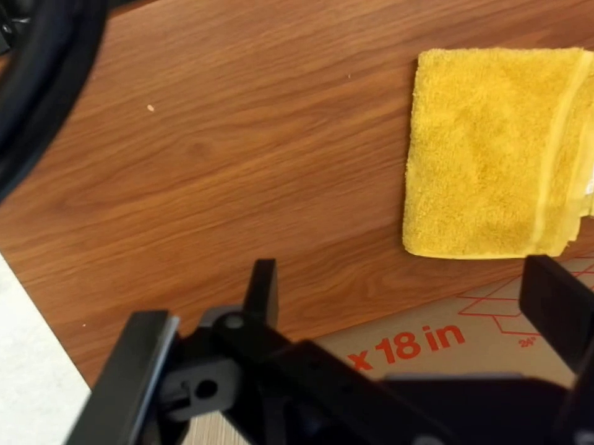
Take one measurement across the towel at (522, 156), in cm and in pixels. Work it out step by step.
Real size ≈ 18.7 cm
Edge pixels: (517, 257), (529, 50)
Size in pixels = √((529 - 517)² + (257 - 50)²) = 207 px
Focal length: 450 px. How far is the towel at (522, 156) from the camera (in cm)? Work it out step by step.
Depth = focal length × real size / size in pixels = 450 × 18.7 / 207 = 40.7 cm
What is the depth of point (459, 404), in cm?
8.8
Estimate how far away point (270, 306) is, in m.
0.131
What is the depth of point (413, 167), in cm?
41.0
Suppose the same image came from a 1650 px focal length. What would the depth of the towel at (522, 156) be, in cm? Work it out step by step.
Depth = focal length × real size / size in pixels = 1650 × 18.7 / 207 = 149.1 cm
